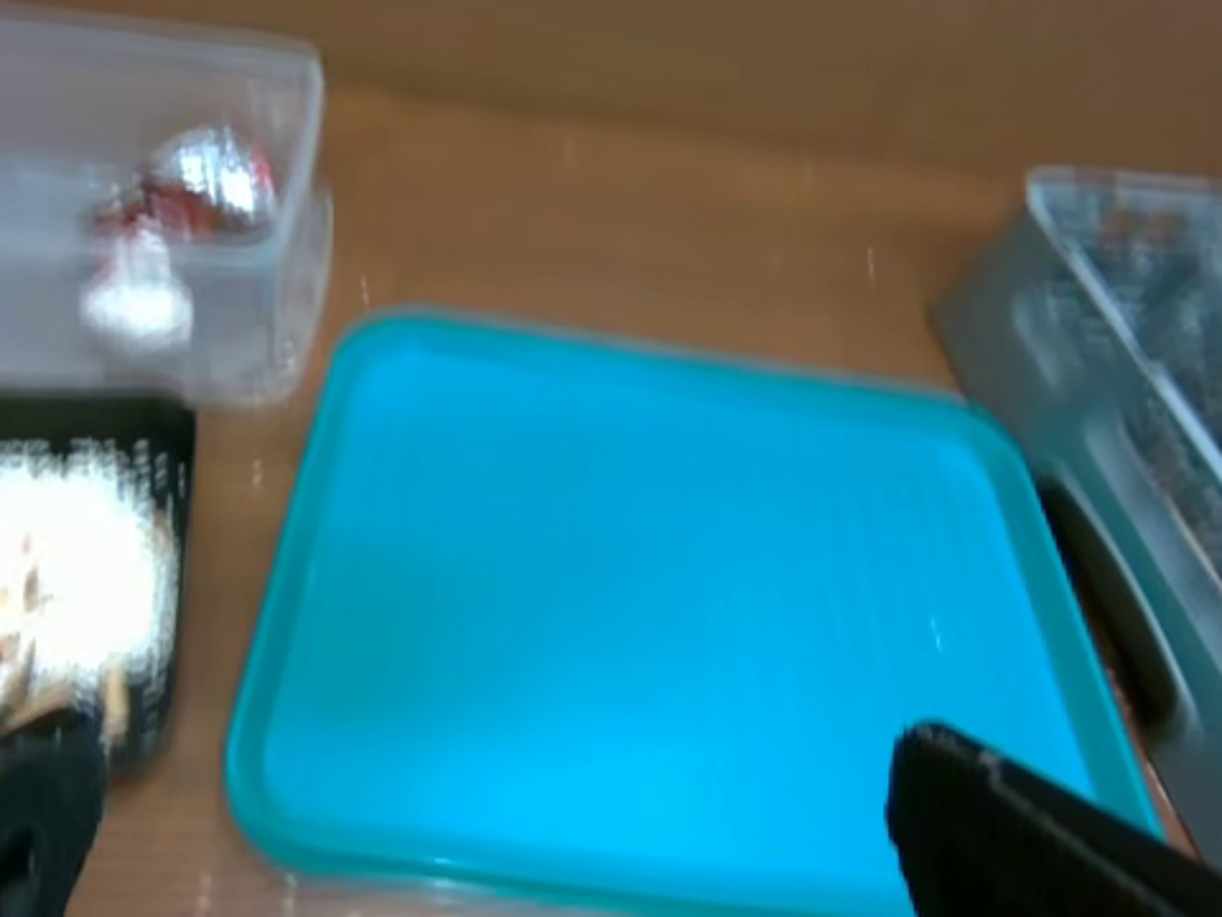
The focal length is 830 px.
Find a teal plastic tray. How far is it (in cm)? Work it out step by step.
Pixel: (658, 569)
Edges: (273, 581), (1108, 693)
Size in pixels = √((1108 - 273)² + (693 - 581)²) = 842 px
Actual size ≈ 41.1 cm
Depth = focal length × actual size / size in pixels = 830 × 41.1 / 842 = 40.5 cm
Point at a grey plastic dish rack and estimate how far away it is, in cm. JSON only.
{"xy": [1172, 472], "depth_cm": 40.5}
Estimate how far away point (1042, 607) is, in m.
0.440
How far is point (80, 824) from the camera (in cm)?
9.2
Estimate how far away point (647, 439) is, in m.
0.476
